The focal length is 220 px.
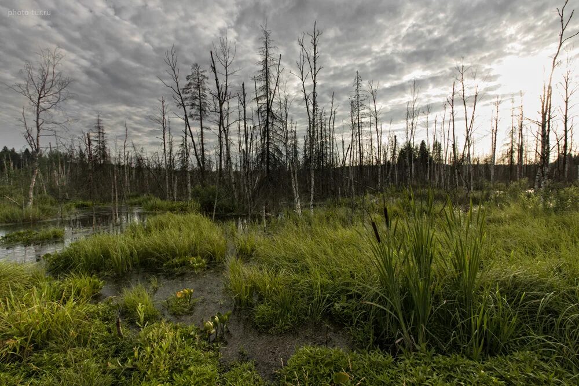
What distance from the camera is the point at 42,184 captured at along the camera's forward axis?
79.3ft

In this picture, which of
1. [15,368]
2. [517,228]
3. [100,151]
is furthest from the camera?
[100,151]

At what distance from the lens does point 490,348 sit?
1.84 metres

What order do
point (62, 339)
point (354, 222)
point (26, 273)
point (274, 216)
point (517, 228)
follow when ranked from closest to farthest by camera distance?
1. point (62, 339)
2. point (26, 273)
3. point (517, 228)
4. point (354, 222)
5. point (274, 216)

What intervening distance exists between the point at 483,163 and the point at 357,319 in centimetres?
4778

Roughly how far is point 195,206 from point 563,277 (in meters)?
13.8

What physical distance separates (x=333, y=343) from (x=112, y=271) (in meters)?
4.79

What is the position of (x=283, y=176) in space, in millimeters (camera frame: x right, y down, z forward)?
(-295, -814, 10625)

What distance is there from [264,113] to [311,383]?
30.7 feet

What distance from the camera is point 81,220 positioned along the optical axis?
12000 millimetres

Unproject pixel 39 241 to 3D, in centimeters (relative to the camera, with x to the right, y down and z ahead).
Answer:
(-839, 161, 737)

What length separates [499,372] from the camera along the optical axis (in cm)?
145

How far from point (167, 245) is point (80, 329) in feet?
9.96

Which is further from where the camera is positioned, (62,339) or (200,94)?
(200,94)

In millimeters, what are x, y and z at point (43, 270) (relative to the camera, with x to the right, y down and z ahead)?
(-4270, 1345, 3801)

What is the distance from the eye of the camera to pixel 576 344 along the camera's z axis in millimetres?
1776

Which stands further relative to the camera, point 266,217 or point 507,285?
point 266,217

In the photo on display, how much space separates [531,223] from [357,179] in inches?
765

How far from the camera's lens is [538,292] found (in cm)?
221

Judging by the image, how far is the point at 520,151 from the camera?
2345cm

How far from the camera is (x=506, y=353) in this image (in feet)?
6.03

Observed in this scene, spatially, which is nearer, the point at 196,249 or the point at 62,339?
the point at 62,339

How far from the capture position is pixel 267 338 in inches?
103
